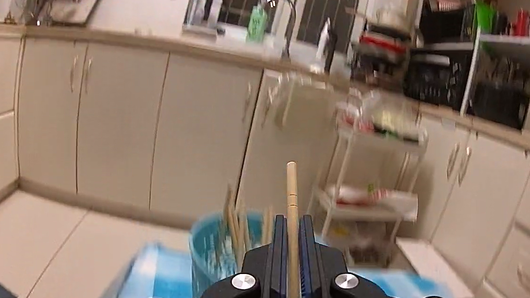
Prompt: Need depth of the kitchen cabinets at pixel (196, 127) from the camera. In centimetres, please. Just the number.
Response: 110

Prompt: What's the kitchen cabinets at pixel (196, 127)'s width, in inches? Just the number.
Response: 14

